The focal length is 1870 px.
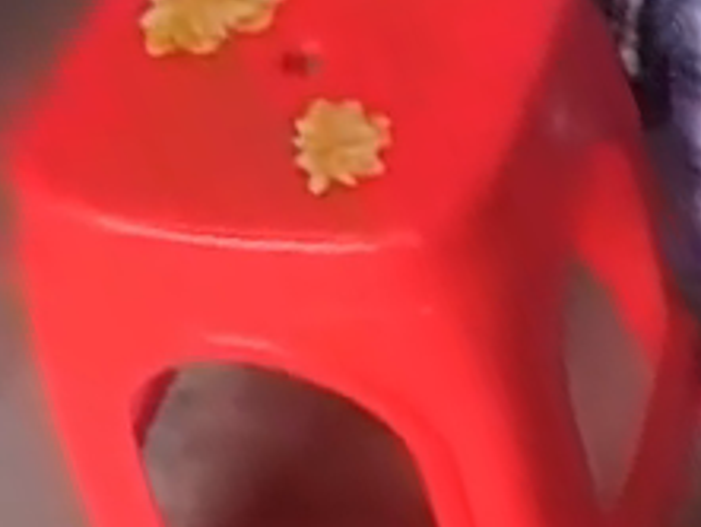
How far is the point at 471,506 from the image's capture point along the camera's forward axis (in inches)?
44.57

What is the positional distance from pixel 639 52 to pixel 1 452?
2.043ft

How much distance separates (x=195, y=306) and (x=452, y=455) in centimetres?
17.4

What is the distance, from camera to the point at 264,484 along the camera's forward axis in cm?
159.7

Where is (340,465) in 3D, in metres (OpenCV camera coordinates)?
(-0.008, 0.167, 1.552)

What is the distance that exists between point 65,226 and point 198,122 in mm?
117

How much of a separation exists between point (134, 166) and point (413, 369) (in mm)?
257

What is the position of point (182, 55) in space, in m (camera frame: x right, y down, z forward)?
(-0.101, -0.126, 1.153)

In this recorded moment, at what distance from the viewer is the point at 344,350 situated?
3.536 feet

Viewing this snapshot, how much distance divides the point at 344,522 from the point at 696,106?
53.2cm

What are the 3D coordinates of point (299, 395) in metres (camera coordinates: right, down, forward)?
(-0.041, 0.107, 1.525)

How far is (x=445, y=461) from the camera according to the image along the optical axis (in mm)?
1115

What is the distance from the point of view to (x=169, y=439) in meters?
1.612

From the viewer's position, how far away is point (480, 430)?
114.4 cm

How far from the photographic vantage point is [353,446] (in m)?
1.534

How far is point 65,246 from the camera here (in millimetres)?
1129

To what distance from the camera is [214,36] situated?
46.15 inches

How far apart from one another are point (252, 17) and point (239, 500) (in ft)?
1.830
